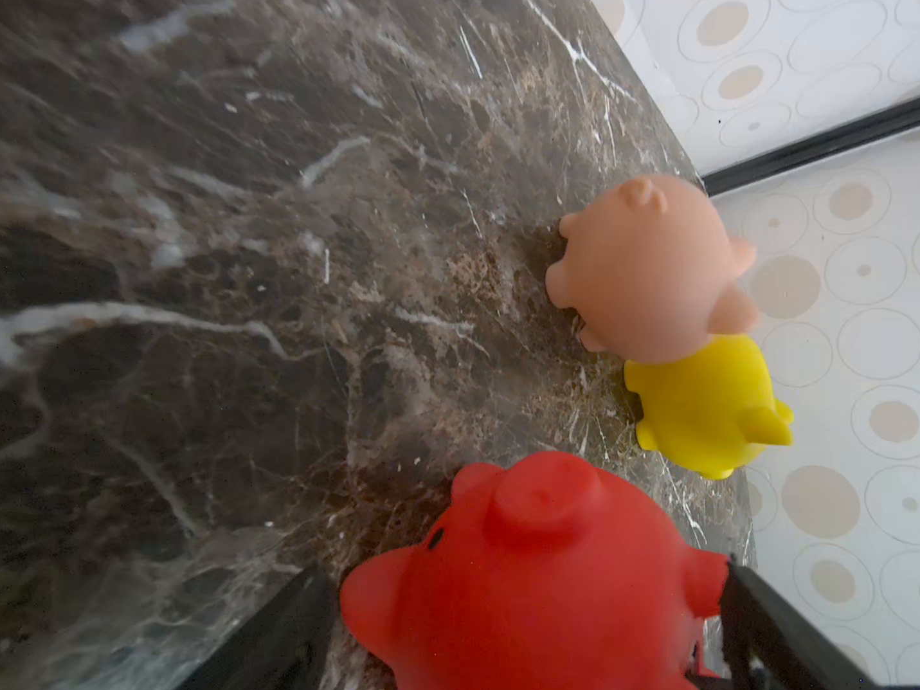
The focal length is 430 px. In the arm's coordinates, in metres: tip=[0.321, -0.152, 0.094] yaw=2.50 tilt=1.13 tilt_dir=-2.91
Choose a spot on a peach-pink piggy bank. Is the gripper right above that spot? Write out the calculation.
Peach-pink piggy bank: pixel (654, 264)
Spot straight below the gripper: (320, 555)
Offset right in the image ≈ 0.133 m
Offset up in the image ≈ 0.131 m
Image right, in the arm's axes = (cos(yaw), sin(yaw)) = (cos(2.50), sin(2.50)) = (-0.801, 0.598)
Image up, in the arm's axes = (-sin(yaw), cos(yaw)) = (-0.598, -0.801)
Move = offset right × image right + offset up × image up = 0.133 × (-0.801, 0.598) + 0.131 × (-0.598, -0.801) = (-0.185, -0.025) m
Target = tip + move = (0.321, -0.152) + (-0.185, -0.025) = (0.136, -0.177) m
Distance to move = √((-0.185)² + (-0.025)²) = 0.187 m
Lined up (within 0.02 m)? 0.187 ≥ 0.02, so no
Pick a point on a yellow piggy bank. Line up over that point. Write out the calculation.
Yellow piggy bank: pixel (713, 411)
Spot straight below the gripper: (320, 555)
Offset right in the image ≈ 0.251 m
Offset up in the image ≈ 0.068 m
Image right, in the arm's axes = (cos(yaw), sin(yaw)) = (cos(2.50), sin(2.50)) = (-0.801, 0.598)
Image up, in the arm's axes = (-sin(yaw), cos(yaw)) = (-0.598, -0.801)
Move = offset right × image right + offset up × image up = 0.251 × (-0.801, 0.598) + 0.068 × (-0.598, -0.801) = (-0.242, 0.096) m
Target = tip + move = (0.321, -0.152) + (-0.242, 0.096) = (0.079, -0.056) m
Distance to move = √((-0.242)² + 0.096²) = 0.260 m
Lined up to begin with (within 0.02 m)? 0.260 ≥ 0.02, so no
